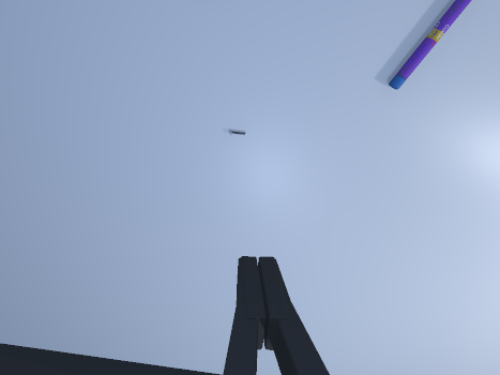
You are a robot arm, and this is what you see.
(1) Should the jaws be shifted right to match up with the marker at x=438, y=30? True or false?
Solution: true
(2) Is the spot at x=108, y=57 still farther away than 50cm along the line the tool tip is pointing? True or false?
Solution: false
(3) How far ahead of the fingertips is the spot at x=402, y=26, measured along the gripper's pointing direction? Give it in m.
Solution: ~0.230m
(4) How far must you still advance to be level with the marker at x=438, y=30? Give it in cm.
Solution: ~22.0cm
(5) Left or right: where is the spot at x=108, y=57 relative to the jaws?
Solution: left
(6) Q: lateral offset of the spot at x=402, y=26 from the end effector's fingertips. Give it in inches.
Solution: right: 6.7in
